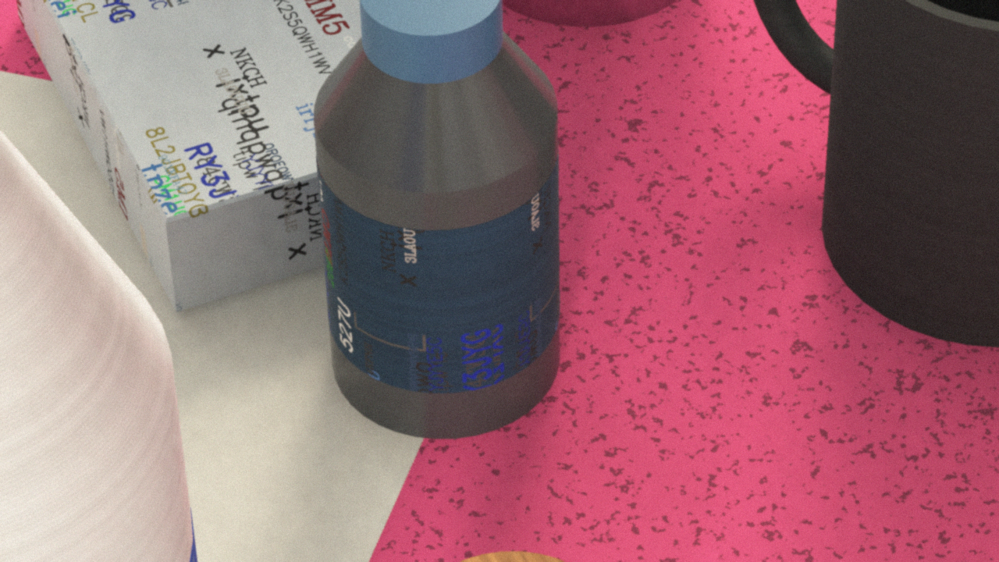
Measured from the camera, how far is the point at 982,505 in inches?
29.15

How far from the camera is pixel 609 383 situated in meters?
0.770

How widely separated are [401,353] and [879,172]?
11.6 cm

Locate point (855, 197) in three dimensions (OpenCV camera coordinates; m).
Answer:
(0.082, -0.019, 0.771)

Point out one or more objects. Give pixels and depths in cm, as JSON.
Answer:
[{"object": "bottle", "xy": [439, 219], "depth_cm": 71.0}]

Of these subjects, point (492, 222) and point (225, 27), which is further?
point (225, 27)

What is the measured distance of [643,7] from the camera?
86.1 cm

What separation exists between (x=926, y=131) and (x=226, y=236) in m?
0.164

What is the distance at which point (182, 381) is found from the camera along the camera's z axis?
772 millimetres

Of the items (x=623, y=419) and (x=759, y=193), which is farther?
(x=759, y=193)

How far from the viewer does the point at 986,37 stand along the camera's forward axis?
2.340ft

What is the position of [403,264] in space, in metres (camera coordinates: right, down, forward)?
(-0.021, -0.003, 0.721)

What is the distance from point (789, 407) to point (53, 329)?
309 millimetres

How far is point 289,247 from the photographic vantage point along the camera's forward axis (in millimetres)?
789

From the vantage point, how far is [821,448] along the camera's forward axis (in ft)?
2.473

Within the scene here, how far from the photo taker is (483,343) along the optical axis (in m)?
0.739

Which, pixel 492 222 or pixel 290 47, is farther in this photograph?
pixel 290 47

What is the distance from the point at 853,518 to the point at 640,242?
0.328 feet
